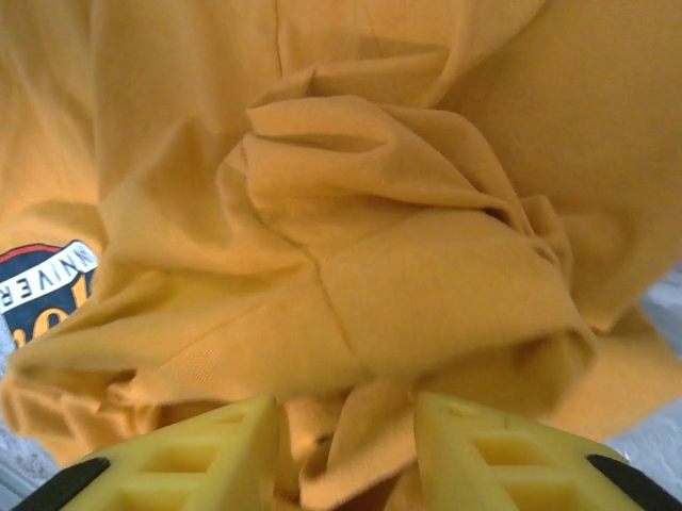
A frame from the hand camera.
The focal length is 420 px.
The surface at (632, 283) — depth? In centimeters, please. A rough figure will do. Leave out the unit.
=> 13
How far does the camera sit from the surface at (217, 454)? In centimeters, please. A rough figure will do. Leave out the unit.
=> 7
Can you measure the surface at (503, 309) to the surface at (632, 283)? In centimeters, please. A rough figure will do. Leave out the unit.
=> 7
How far does the camera sit from the surface at (613, 234)? In centimeters, please. A rough figure will do. Leave out the unit.
=> 13
